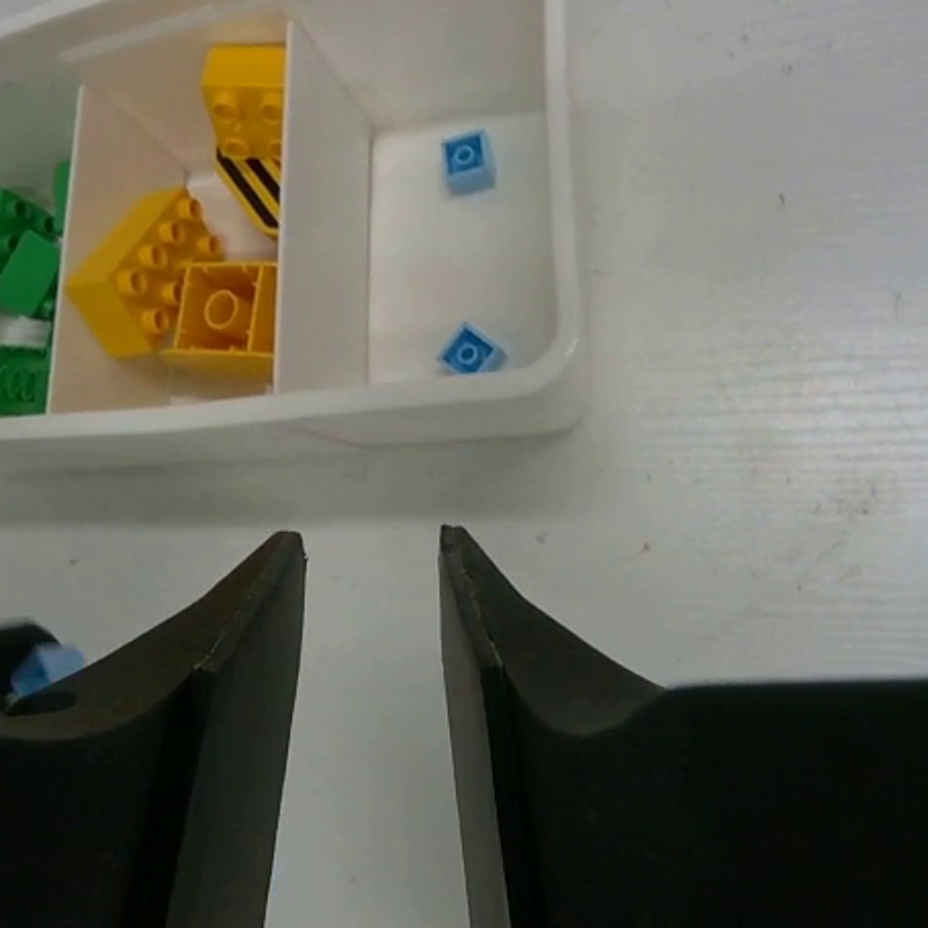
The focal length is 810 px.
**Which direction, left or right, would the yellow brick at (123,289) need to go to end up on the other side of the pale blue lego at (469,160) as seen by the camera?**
right

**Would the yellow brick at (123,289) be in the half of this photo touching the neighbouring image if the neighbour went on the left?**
yes

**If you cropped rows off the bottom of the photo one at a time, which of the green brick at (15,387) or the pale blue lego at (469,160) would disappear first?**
the green brick

